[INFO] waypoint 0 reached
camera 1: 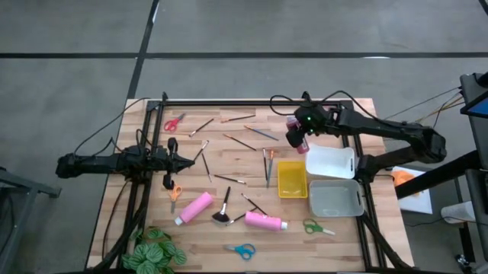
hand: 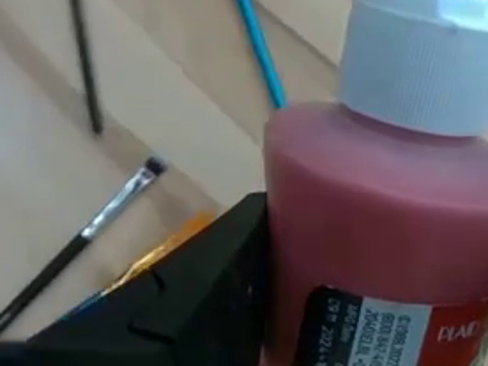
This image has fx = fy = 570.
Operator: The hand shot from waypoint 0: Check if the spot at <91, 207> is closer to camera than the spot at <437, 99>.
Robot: no
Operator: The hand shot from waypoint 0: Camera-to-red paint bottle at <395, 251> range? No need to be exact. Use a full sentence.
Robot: The camera is separated from the red paint bottle at <395, 251> by 79 mm.
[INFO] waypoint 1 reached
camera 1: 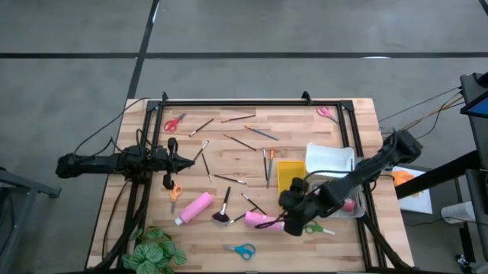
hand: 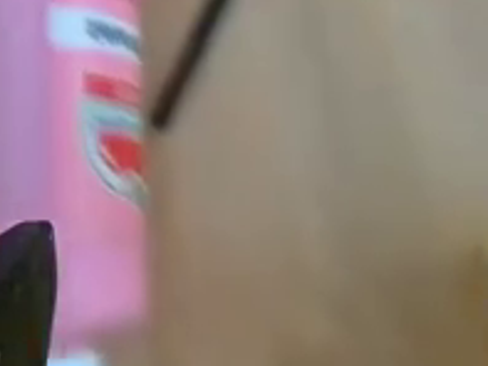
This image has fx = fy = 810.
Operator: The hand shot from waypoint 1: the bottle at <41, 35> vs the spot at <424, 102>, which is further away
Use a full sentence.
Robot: Ranking the bottle at <41, 35> and the spot at <424, 102> by depth, the farther comes out as the spot at <424, 102>.
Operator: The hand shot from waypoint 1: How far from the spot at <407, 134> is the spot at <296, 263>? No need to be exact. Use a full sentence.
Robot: From the spot at <296, 263> to the spot at <407, 134> it is 45 mm.
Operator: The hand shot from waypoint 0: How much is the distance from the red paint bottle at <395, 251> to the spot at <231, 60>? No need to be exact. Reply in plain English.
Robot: Straight-line distance, the red paint bottle at <395, 251> to the spot at <231, 60>: 233 mm.
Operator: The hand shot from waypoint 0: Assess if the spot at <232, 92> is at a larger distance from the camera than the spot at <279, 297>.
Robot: yes
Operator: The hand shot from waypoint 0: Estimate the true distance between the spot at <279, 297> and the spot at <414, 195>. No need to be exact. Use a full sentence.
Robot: As the crow flies, the spot at <279, 297> to the spot at <414, 195> is 29 mm.
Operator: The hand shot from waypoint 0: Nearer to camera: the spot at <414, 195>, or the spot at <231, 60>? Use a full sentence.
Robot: Between the spot at <414, 195> and the spot at <231, 60>, the one closer to the camera is the spot at <414, 195>.
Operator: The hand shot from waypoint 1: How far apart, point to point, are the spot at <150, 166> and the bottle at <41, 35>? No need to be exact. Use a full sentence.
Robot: Between the spot at <150, 166> and the bottle at <41, 35>, the distance is 54 mm.
